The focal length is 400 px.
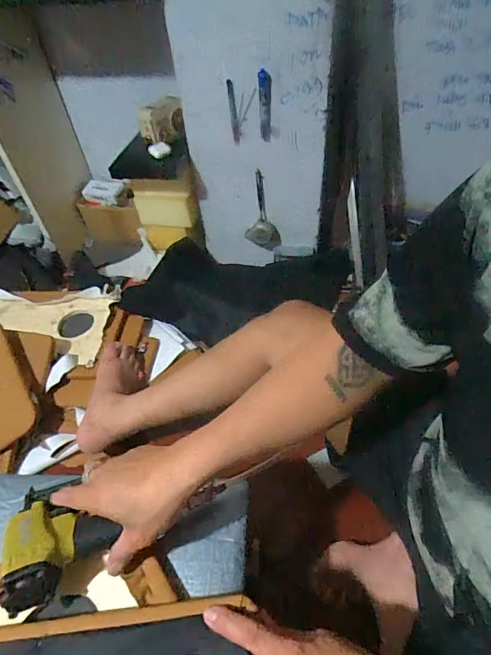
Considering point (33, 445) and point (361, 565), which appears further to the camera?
point (33, 445)

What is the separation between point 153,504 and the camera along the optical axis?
14.32 inches

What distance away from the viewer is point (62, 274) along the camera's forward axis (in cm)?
118.0

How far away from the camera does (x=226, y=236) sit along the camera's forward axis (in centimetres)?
108.7

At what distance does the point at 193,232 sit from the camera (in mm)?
1047

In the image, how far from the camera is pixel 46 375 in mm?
837

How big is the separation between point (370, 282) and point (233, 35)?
2.334 feet

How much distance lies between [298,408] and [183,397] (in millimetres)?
361

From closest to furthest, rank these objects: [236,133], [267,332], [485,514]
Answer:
[485,514] → [267,332] → [236,133]

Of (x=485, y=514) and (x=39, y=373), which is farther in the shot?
(x=39, y=373)

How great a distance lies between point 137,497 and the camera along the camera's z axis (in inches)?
14.58

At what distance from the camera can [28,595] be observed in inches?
14.55

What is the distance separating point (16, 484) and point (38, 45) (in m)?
1.05

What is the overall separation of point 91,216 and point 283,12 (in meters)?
0.78

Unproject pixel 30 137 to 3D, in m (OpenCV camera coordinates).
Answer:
(-0.639, -0.567, 1.196)

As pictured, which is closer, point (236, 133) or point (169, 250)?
point (236, 133)

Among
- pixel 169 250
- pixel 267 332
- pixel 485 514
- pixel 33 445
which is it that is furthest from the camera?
pixel 169 250

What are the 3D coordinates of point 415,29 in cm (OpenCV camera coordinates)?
(42.5, -74.7, 100.6)

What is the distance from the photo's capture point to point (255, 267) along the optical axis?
3.770 ft

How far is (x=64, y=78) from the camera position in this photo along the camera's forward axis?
110.4 cm

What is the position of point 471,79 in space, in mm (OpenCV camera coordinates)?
(577, -633, 1026)

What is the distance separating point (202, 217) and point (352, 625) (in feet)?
2.97

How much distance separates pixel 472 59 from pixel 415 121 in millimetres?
178
